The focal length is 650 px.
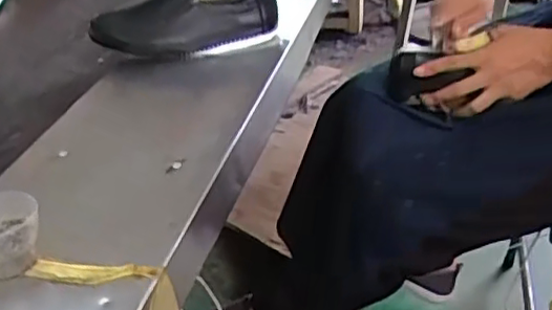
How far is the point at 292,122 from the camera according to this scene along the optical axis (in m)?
1.732

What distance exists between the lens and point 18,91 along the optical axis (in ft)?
3.235

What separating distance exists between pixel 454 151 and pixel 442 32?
16.9 centimetres

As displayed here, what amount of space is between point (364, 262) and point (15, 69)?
2.073 ft

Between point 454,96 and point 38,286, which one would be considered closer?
point 38,286

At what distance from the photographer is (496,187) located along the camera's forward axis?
2.954 ft

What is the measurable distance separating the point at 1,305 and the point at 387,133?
2.056ft

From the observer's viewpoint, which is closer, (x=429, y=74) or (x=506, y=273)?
(x=429, y=74)

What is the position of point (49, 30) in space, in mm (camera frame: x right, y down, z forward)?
(-376, -206, 1039)

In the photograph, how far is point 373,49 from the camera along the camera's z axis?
2167 mm

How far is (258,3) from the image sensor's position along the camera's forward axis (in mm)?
872

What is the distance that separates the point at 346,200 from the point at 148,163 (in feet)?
1.259

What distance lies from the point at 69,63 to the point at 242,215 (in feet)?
2.080

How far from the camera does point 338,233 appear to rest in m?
1.049

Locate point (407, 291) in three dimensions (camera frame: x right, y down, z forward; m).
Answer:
(0.245, 0.256, 1.266)

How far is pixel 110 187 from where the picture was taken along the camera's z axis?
0.696 metres

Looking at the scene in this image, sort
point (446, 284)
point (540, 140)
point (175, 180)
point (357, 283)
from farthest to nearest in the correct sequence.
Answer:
point (446, 284)
point (357, 283)
point (540, 140)
point (175, 180)

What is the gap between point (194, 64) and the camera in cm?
86.5

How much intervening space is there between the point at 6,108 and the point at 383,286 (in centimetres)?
62.9

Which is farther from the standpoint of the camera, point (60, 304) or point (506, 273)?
point (506, 273)

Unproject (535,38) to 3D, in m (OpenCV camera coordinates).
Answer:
(0.333, -0.152, 0.864)

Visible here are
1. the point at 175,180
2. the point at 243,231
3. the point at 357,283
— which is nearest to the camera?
the point at 175,180

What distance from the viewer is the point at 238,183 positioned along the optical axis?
27.04 inches
